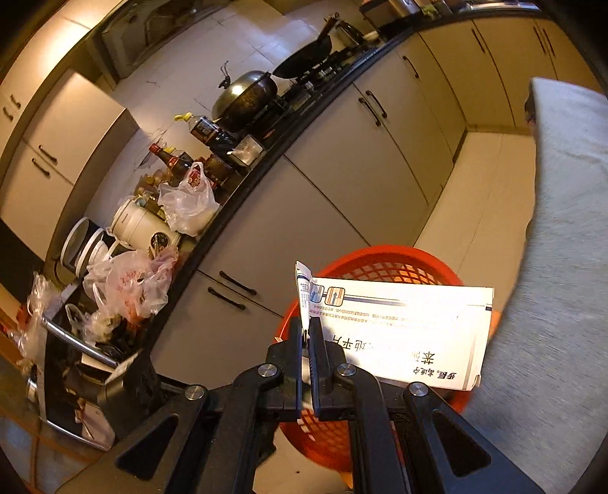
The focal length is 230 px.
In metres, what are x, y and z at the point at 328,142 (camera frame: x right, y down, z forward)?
(0.087, -0.366, 0.643)

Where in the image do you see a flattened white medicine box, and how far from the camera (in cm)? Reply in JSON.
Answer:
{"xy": [403, 334], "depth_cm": 10.6}

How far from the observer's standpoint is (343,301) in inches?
5.10

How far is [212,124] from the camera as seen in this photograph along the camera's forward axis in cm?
60.5

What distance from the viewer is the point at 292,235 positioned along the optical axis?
684 mm

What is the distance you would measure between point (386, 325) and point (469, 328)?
4.5cm

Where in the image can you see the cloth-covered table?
(562, 236)

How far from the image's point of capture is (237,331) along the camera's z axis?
2.268ft

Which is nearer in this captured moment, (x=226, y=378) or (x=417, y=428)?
(x=417, y=428)

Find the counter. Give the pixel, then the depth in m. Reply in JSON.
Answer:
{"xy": [229, 209], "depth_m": 0.572}

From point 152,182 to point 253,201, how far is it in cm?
44.8

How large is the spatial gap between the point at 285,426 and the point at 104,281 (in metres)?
0.668

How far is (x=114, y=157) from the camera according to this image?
0.703m

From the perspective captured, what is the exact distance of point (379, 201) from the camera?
813 mm

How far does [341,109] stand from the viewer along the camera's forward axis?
0.624 meters

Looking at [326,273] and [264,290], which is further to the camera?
[264,290]

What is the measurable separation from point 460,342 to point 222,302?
24.91 inches

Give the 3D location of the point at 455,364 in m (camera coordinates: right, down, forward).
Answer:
(0.075, 0.049, 0.086)

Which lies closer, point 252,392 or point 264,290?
point 252,392

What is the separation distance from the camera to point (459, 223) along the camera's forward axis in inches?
35.11
